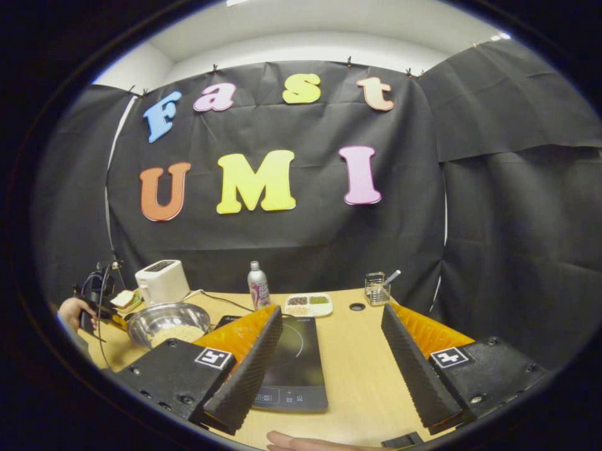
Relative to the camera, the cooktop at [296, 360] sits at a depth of 13.1 in.
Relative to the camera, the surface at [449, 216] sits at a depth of 30.4 in.
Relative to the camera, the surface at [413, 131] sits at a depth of 32.0 in.
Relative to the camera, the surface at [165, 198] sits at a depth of 33.2 in.
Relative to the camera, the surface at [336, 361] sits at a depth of 13.8 in.
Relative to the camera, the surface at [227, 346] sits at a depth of 3.4 in.
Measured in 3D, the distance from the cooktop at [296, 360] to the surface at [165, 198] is 38.0 in.
